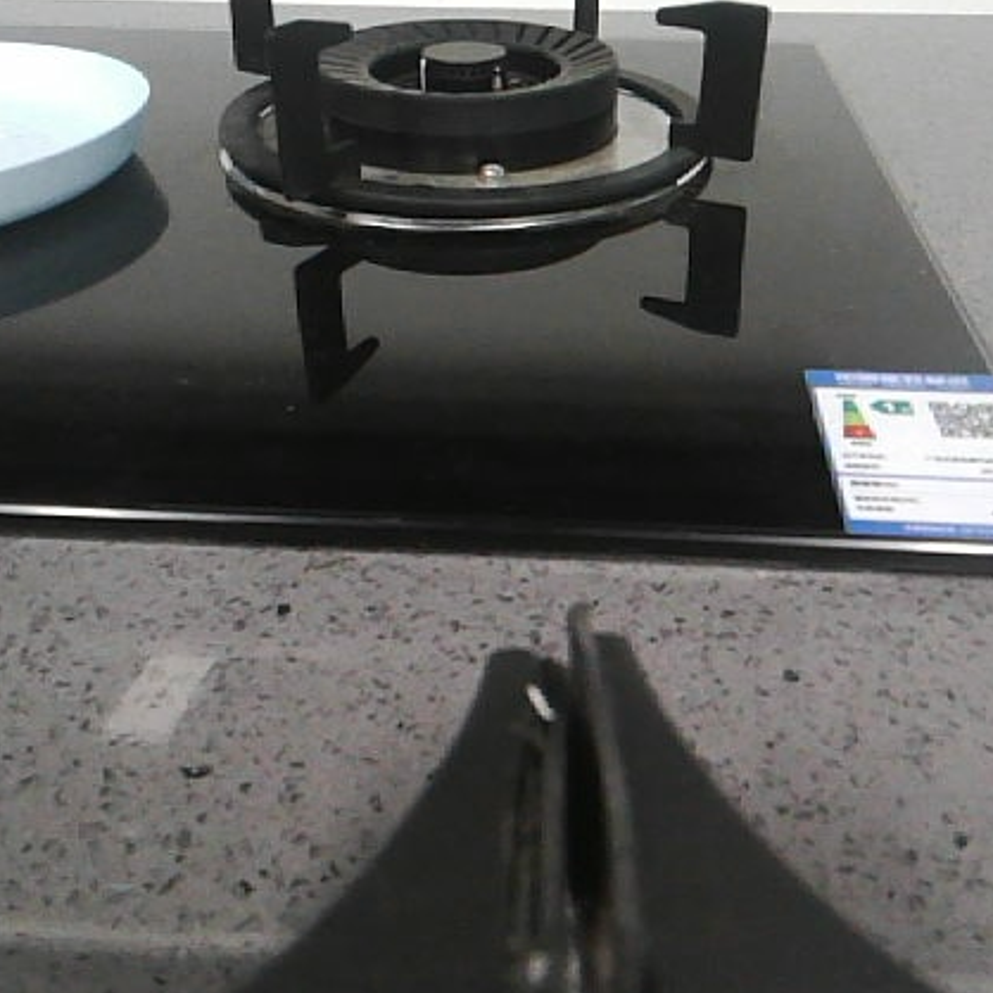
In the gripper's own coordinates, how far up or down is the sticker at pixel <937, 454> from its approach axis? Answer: Down by 2.6 centimeters
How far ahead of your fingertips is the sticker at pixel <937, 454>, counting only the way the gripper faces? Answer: 13.6 centimeters
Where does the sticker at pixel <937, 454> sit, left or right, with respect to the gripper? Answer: Right
